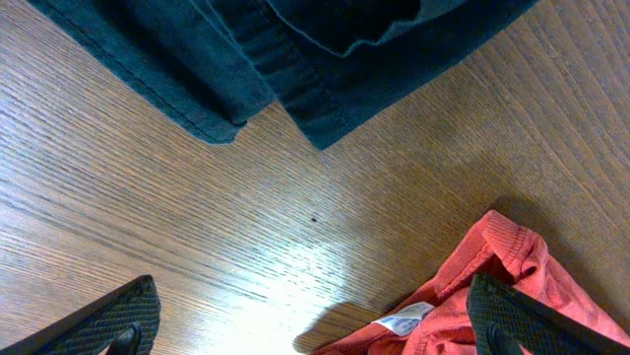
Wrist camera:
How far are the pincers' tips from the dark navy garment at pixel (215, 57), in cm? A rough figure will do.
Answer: 7
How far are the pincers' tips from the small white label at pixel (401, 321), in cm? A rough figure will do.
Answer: 13
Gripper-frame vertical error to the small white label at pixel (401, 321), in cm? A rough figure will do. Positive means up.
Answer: -10
